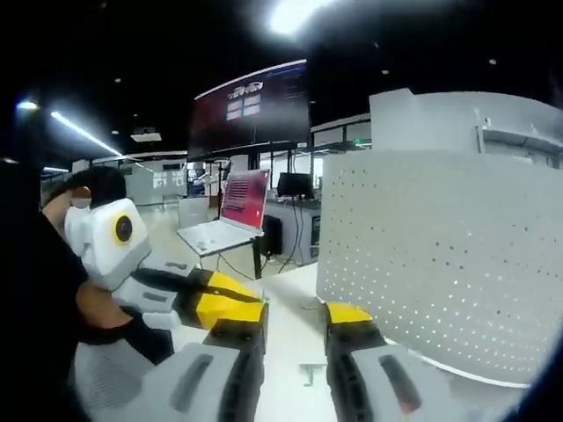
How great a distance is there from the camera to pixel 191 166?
4.923m

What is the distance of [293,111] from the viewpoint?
54.2 cm

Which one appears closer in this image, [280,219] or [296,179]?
[280,219]

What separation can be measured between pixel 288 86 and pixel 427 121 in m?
2.525

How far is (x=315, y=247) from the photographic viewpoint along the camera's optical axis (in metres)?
2.525

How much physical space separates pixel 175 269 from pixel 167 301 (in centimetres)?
4.1

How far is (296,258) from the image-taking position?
2.609m

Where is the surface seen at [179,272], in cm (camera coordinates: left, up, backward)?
(10.3, -5.1, -14.1)

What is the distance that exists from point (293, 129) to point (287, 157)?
14.672 feet

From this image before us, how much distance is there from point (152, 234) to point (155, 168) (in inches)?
104.30

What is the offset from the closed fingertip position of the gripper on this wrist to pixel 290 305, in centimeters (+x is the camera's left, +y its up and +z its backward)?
(1.6, -17.6, -31.5)

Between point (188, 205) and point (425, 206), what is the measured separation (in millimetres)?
4311

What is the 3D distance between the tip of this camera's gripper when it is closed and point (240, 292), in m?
0.054

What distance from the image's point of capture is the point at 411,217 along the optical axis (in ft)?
0.841

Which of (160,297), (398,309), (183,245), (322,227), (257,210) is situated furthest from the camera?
(183,245)

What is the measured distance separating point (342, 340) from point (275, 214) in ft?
9.010

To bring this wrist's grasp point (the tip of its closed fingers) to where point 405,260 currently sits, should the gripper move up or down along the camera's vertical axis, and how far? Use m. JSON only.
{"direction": "down", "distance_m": 0.021}

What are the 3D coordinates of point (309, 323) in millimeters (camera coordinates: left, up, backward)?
(-39, -246, -376)

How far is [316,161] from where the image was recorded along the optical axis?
4.567 m

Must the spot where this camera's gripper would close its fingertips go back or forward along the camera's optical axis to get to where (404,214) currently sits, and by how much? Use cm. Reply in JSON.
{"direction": "forward", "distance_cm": 13.9}

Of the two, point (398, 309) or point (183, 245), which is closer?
point (398, 309)

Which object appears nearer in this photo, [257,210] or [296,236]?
[257,210]

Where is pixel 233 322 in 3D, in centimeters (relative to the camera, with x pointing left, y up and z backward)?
(3.0, -5.5, -8.1)

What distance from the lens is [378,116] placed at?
2.462 metres

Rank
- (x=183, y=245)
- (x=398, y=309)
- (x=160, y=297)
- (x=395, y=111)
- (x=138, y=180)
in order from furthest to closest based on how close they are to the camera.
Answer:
(x=138, y=180) → (x=183, y=245) → (x=395, y=111) → (x=398, y=309) → (x=160, y=297)

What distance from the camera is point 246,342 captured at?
2.62 inches

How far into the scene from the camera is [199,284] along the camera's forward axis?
13.4 cm
